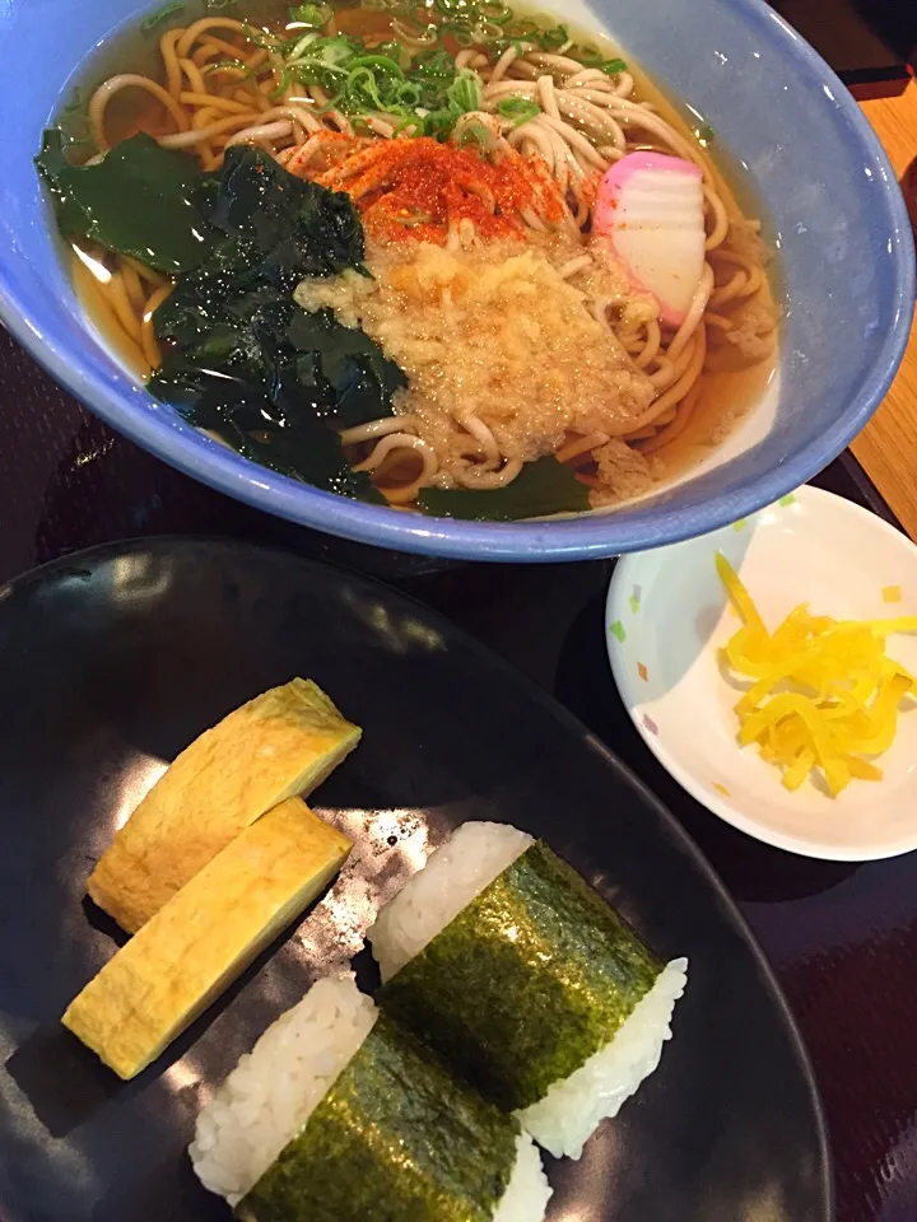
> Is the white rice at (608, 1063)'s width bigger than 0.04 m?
yes
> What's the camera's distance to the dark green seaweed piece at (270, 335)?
0.298 m
